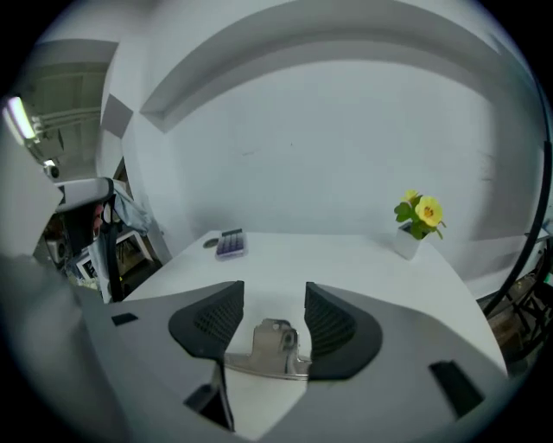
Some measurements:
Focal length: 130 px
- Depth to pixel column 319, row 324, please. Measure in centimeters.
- It's about 8.0 centimeters away.
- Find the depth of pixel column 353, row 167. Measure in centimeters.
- 38.0 centimeters.
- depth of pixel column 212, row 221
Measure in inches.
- Roughly 27.5 inches from the viewpoint.
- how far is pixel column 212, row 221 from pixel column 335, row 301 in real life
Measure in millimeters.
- It's about 750 millimeters.
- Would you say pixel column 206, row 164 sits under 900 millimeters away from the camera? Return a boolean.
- true
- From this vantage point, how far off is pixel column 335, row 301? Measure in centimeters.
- That's 7.1 centimeters.
